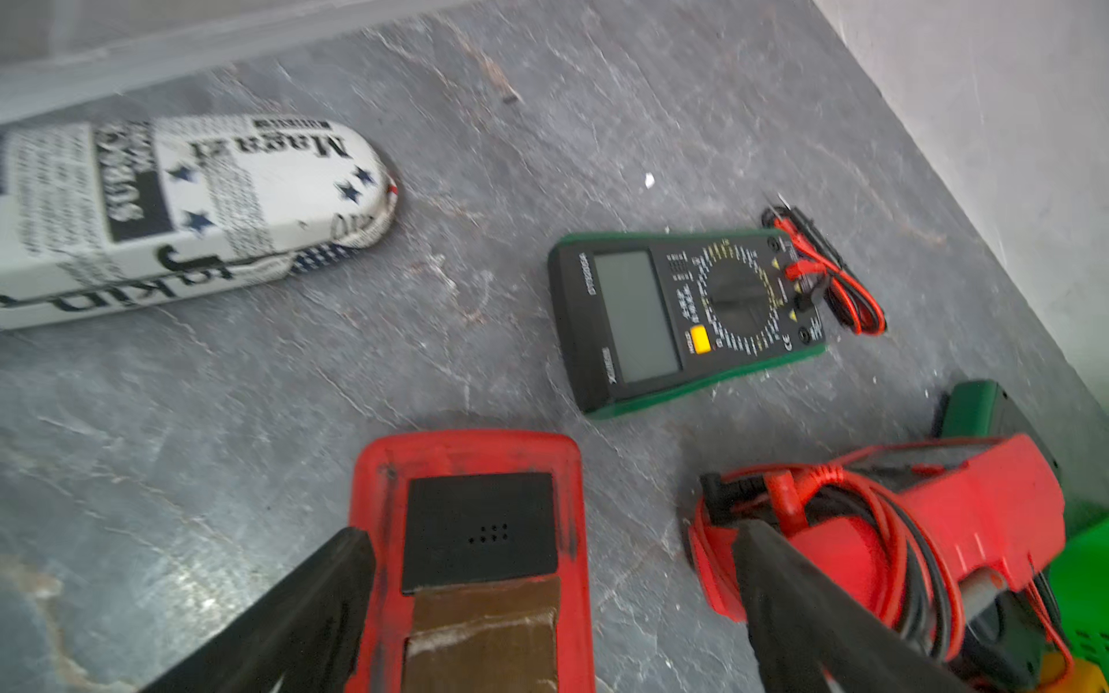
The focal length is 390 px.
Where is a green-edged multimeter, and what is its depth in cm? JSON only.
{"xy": [689, 317], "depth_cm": 20.6}
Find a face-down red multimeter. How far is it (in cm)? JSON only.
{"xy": [473, 455], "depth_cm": 14.4}
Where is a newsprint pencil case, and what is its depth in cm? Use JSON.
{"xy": [180, 198], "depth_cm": 13.1}
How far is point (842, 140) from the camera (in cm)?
35.1
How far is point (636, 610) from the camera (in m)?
0.185
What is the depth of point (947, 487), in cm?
16.3
